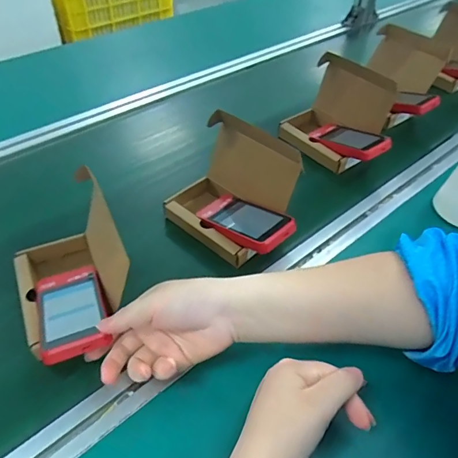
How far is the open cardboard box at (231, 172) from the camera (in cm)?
52.4
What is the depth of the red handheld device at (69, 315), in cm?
42.5
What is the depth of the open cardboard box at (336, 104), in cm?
66.2
